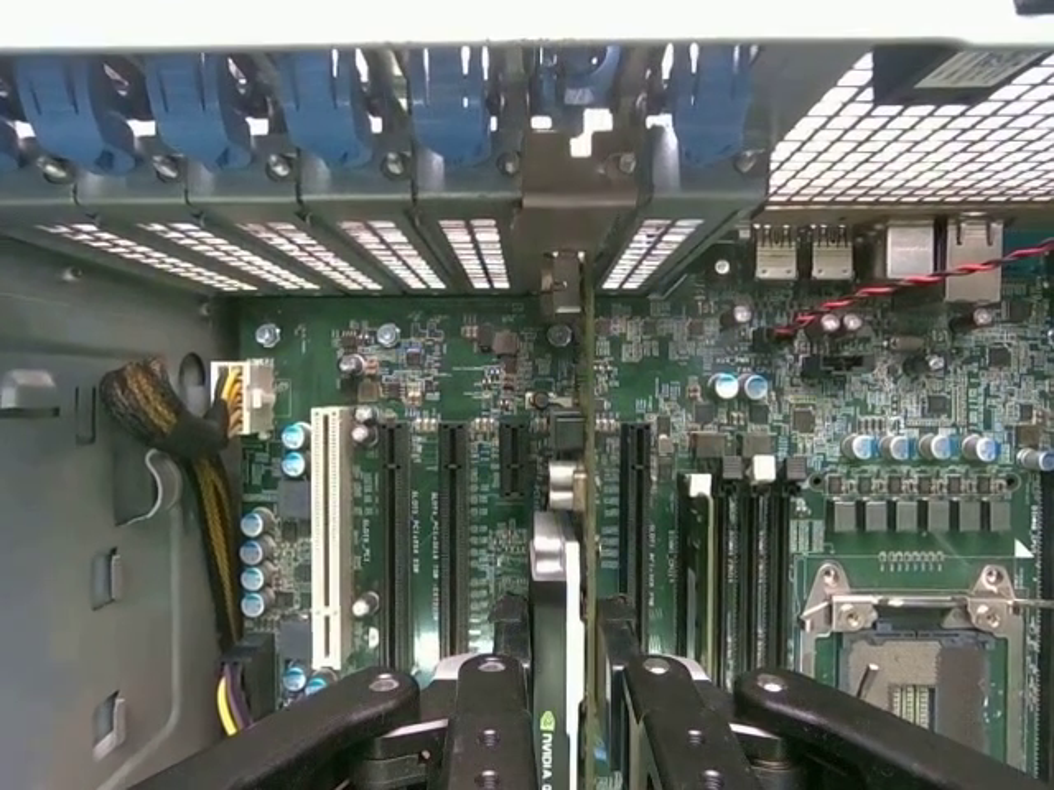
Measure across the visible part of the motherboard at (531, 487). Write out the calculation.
Physical size ≈ 27.4 cm
Edges: (243, 471), (1040, 517)
Apparent size = √((1040 - 243)² + (517 - 471)²) = 798 px
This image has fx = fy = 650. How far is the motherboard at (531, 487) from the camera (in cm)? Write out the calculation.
Distance = focal length × physical size / apparent size = 650 × 27.4 / 798 = 22.3 cm
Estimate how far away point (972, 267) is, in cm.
16.2
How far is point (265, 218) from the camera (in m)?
0.124
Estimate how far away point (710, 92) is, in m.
0.098
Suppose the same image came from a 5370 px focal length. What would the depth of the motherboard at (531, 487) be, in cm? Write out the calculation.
Distance = focal length × physical size / apparent size = 5370 × 27.4 / 798 = 184.4 cm
